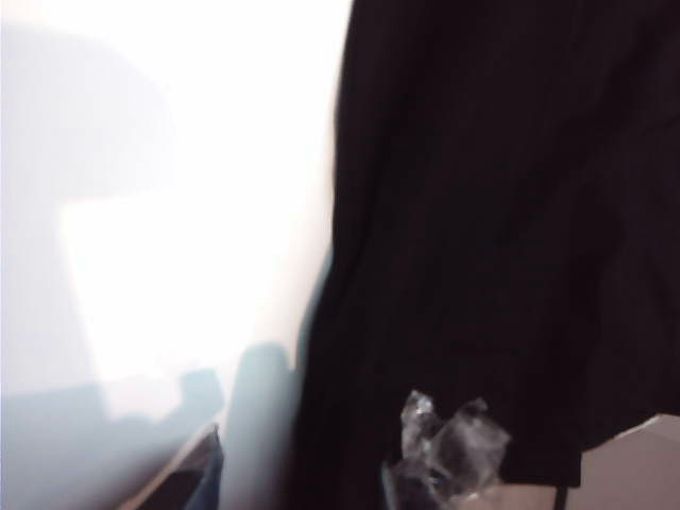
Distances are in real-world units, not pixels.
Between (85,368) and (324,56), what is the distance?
0.297 ft

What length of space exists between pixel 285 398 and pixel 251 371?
0.051 feet

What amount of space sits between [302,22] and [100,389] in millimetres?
94

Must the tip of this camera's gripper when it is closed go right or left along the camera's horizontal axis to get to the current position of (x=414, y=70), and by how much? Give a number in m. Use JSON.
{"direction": "right", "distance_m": 0.029}

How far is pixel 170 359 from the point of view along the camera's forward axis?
0.107 meters

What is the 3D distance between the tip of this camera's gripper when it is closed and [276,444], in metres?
0.042

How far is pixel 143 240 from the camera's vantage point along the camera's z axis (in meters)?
0.099

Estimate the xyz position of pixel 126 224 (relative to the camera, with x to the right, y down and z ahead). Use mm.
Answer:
(-44, -6, 96)

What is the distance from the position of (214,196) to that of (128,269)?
2.4 centimetres

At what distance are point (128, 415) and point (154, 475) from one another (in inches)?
0.67

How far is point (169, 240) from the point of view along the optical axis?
102 mm

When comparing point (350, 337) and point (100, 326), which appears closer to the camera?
point (100, 326)

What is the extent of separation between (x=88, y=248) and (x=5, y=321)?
18 millimetres

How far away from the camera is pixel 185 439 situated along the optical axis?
0.112 m

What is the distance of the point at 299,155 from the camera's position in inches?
4.84

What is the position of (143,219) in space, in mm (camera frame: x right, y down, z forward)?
(-41, -7, 98)

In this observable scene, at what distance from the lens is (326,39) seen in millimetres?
123

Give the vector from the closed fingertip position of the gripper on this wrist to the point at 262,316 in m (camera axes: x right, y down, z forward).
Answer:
(-0.013, -0.023, 0.028)

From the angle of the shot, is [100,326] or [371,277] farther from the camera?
[371,277]

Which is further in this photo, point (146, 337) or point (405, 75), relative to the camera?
point (405, 75)

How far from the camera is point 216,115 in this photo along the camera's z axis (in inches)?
4.17

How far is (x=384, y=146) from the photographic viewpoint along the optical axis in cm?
14.3

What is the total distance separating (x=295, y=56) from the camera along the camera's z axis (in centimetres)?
11.8

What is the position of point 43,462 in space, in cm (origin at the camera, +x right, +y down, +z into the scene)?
(-5.8, 3.9, 9.2)
